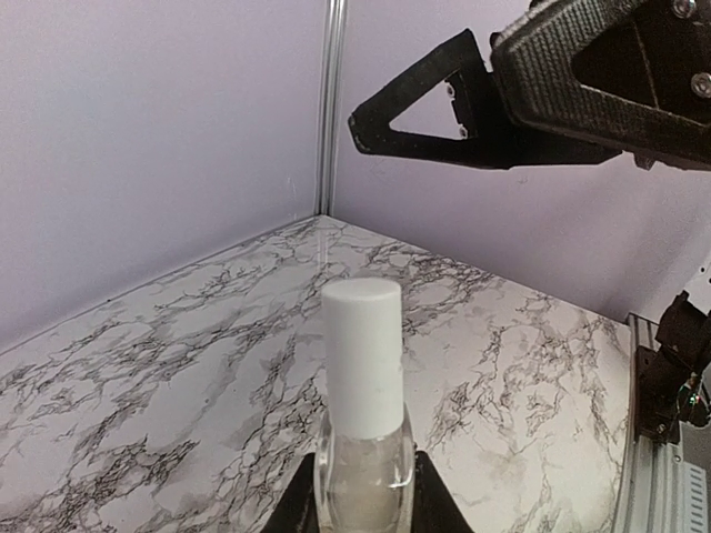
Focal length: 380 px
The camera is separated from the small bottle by 2.8 in.
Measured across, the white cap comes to 0.6 in.
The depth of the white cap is 2.6 in.
